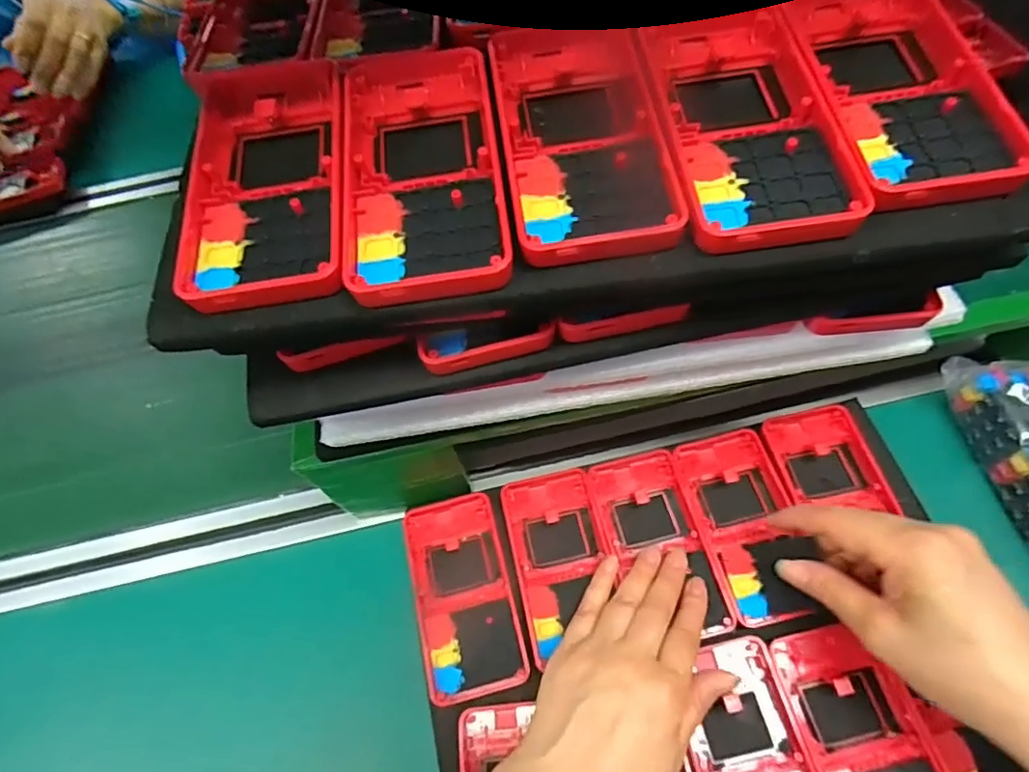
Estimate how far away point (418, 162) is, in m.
0.222
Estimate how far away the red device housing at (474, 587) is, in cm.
36.7
